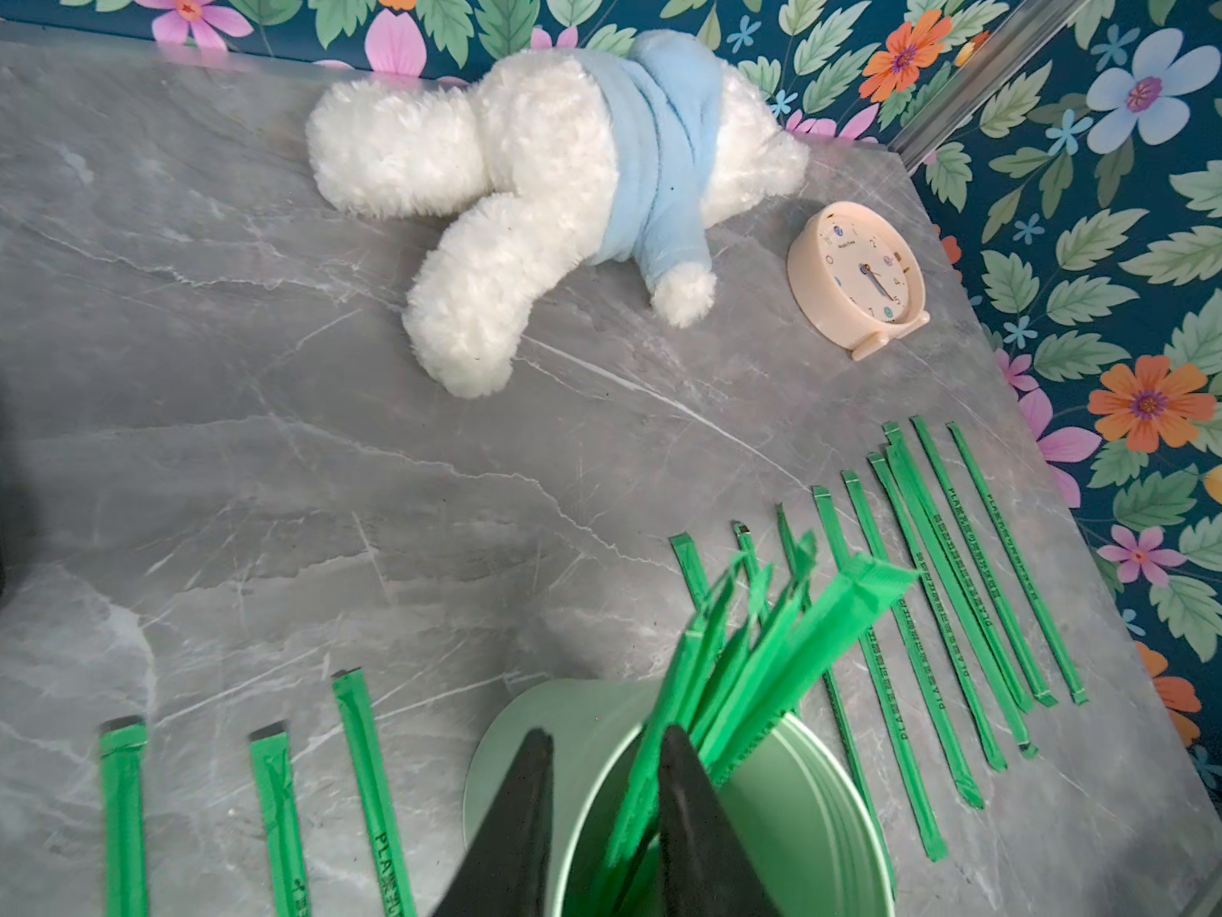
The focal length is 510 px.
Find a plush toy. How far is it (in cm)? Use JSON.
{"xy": [539, 159], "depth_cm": 27.6}
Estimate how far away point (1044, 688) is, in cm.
41.1
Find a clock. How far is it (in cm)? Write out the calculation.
Position in the image: (856, 277)
Edge pixels: (818, 213), (890, 341)
Size in the image = sqrt((890 - 818)**2 + (341 - 213)**2) = 147 px
Actual size ~ 12.4 cm
Depth = focal length * actual size / size in the image = 510 * 12.4 / 147 = 43.0 cm
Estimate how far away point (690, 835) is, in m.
0.07
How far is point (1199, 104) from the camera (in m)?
0.45
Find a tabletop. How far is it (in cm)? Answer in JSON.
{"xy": [222, 398], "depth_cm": 26.3}
